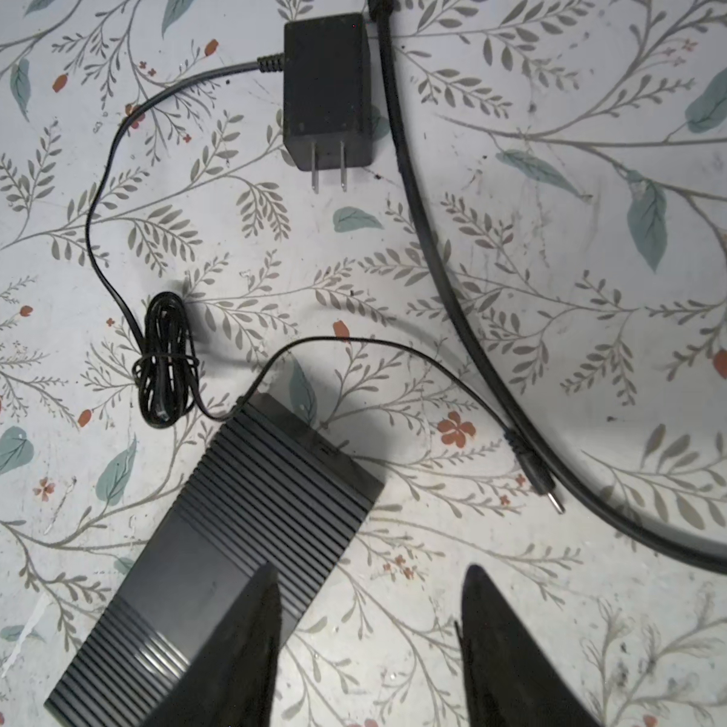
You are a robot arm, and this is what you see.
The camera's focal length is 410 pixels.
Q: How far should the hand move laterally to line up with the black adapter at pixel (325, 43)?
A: The TCP must translate sideways to align with the black adapter at pixel (325, 43), by 1.6 cm to the left.
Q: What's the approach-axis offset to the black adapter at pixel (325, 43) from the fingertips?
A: Measured along the approach axis, the fingertips are short of the black adapter at pixel (325, 43) by 14.2 cm.
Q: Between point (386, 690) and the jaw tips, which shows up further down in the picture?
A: Point (386, 690) is further down in the picture.
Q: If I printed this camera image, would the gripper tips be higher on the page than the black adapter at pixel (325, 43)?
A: No.
